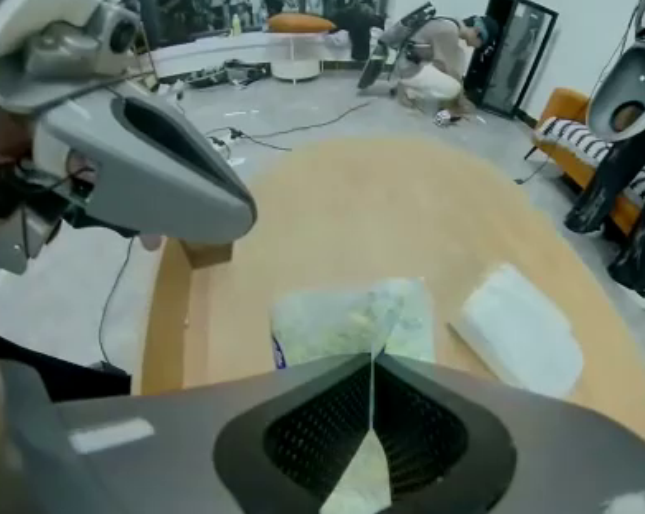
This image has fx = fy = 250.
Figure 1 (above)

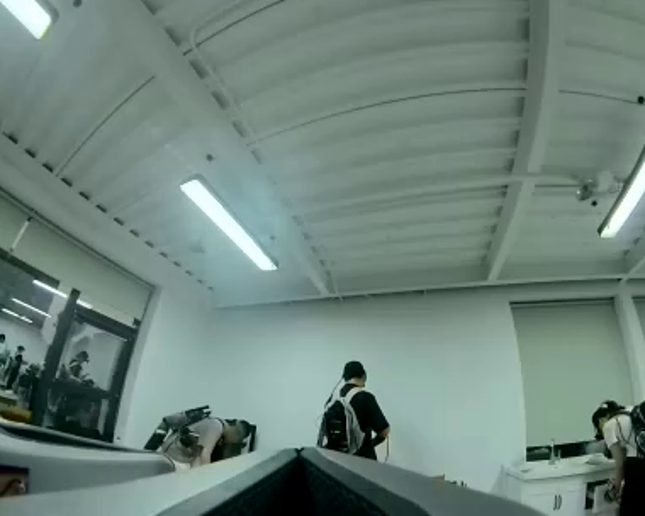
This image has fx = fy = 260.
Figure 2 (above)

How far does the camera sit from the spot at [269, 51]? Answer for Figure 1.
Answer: 204 cm, roughly.
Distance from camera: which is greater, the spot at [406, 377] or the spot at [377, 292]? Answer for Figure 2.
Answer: That's the spot at [377, 292].
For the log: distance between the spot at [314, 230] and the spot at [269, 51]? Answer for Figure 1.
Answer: The distance is about 268 cm.
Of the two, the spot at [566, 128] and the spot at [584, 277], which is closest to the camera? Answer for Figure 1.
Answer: The spot at [584, 277] is nearer the lens.
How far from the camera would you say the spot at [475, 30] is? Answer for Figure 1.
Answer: About 107 cm.
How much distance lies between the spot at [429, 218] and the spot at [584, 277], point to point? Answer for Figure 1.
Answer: Approximately 26 cm.
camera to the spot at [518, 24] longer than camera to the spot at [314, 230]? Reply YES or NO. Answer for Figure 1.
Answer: YES
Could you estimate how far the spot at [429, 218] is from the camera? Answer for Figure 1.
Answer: 32 cm.
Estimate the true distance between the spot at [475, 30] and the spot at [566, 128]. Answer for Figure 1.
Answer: approx 95 cm
